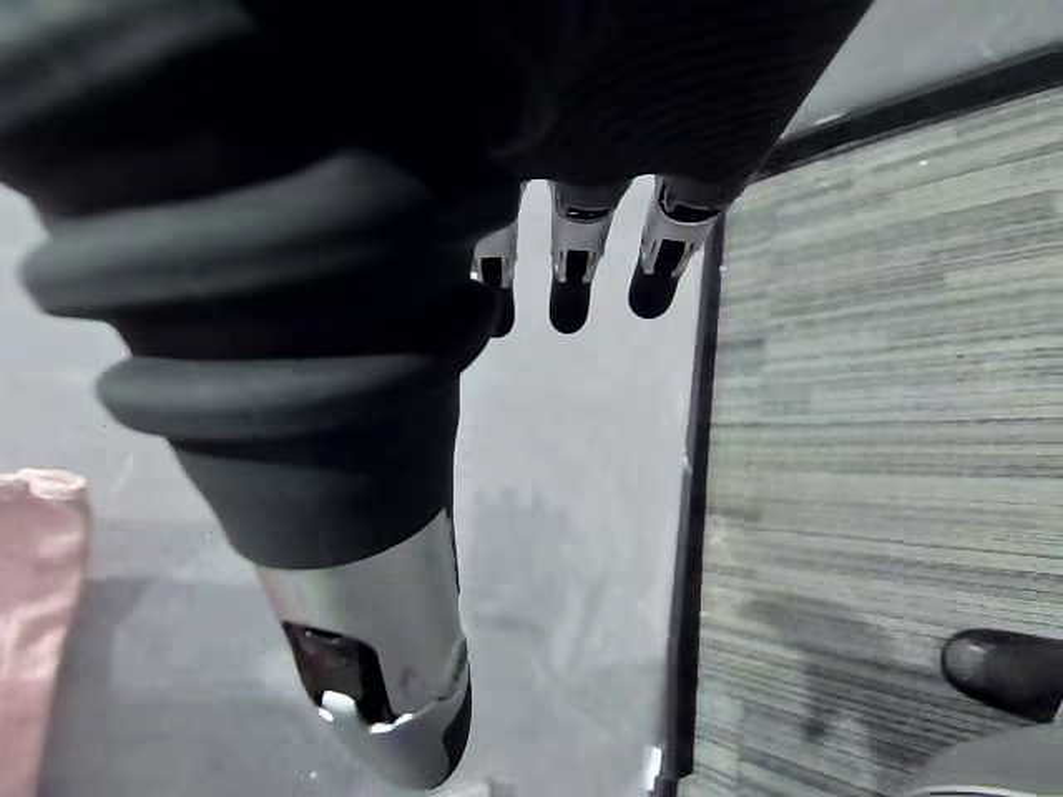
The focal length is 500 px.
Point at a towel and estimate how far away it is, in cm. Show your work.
Position in the image: (35, 581)
Edge pixels: (45, 470), (45, 743)
Size in the image = 743 - 470 = 273 px
Actual size ≈ 11.4 cm
Distance from the camera = focal length × actual size / size in the image = 500 × 11.4 / 273 = 20.9 cm
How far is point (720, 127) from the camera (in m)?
0.063
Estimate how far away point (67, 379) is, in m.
0.217
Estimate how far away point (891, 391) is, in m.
0.571
